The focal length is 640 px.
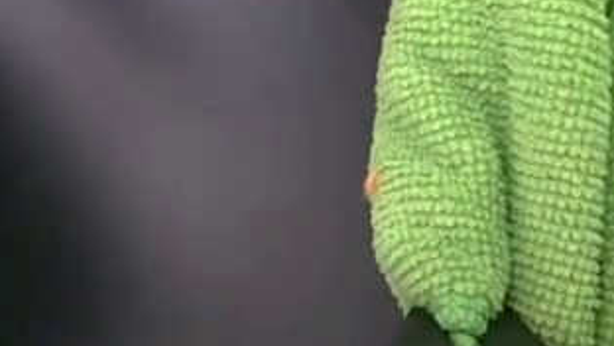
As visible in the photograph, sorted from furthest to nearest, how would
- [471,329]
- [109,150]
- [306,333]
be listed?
[109,150]
[306,333]
[471,329]

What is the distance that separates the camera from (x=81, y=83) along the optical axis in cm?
20.9

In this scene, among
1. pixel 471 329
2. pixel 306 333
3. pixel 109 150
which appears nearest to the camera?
pixel 471 329

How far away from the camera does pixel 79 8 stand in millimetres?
220

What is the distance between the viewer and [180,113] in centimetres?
18.0

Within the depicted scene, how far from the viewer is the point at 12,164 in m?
0.220

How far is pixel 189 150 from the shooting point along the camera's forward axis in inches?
6.85

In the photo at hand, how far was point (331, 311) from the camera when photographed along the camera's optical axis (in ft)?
0.444

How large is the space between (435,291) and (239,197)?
75mm

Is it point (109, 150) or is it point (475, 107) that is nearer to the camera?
point (475, 107)

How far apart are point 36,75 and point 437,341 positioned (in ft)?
0.601

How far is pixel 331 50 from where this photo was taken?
154 mm

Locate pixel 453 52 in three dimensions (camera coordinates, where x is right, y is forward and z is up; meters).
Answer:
(0.025, 0.106, 0.020)

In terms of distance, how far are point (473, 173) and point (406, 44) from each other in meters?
0.026

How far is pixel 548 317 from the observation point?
0.095 m

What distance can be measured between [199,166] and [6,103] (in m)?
0.097

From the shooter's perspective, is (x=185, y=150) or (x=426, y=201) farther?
(x=185, y=150)

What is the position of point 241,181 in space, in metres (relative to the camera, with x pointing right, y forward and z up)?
(-0.015, 0.160, -0.002)

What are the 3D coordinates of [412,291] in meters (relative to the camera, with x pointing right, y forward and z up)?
(0.017, 0.097, -0.019)

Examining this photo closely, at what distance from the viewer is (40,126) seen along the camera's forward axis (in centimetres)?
21.6

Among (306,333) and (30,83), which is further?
(30,83)

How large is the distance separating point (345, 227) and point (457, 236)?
45 mm

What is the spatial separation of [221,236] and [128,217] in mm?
34
